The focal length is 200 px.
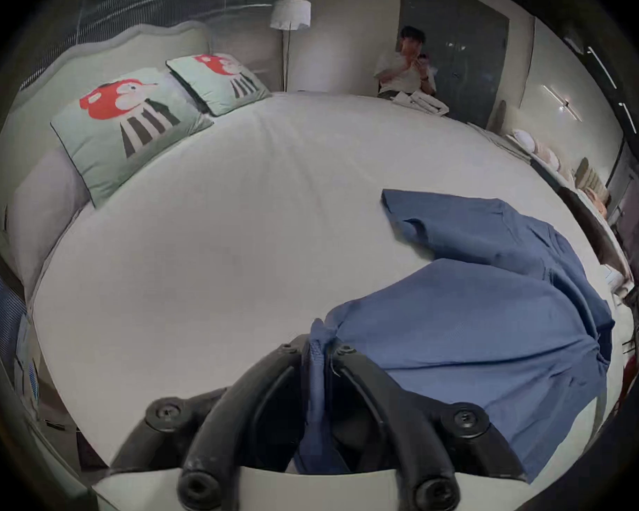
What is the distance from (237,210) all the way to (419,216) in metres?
0.201

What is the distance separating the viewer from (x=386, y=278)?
0.162 m

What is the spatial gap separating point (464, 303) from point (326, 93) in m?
1.162

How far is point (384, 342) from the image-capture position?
121mm

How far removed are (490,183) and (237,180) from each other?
478 millimetres

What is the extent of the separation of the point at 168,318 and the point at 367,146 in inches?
15.36

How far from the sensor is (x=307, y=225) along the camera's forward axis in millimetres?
198

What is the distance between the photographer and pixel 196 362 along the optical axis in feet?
0.381

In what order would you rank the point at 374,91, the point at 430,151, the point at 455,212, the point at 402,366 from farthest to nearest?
the point at 374,91 → the point at 430,151 → the point at 455,212 → the point at 402,366

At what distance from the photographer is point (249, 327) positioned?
0.136 meters

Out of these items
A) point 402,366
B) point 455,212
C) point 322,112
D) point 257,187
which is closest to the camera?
point 402,366

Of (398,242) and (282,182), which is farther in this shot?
(282,182)

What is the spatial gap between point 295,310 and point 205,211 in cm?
16.6

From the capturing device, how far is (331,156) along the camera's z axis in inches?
11.59

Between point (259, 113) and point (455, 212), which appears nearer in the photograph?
point (455, 212)

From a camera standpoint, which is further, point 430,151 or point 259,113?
point 259,113

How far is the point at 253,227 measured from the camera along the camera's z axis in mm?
196

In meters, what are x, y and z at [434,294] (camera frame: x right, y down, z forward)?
(0.091, 0.031, 0.139)

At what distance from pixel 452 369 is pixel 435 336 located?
31 mm

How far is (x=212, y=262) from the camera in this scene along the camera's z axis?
0.170m

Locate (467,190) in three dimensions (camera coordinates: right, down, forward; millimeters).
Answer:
(246, -109, 260)

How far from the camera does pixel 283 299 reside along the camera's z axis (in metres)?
0.150

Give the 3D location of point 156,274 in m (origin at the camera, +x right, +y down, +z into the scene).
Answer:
(-0.166, 0.020, 0.158)
